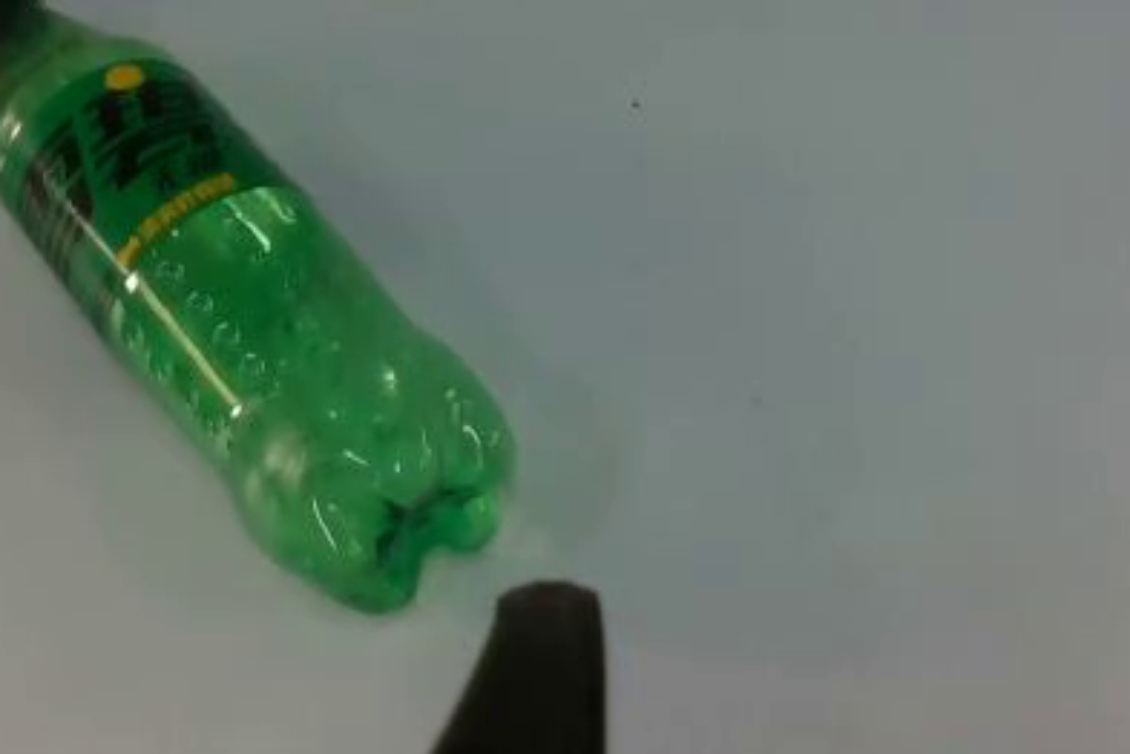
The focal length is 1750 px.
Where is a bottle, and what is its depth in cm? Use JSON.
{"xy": [360, 447], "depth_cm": 40.8}
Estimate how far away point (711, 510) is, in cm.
44.1
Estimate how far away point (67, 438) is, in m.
0.464
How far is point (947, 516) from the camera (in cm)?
43.7
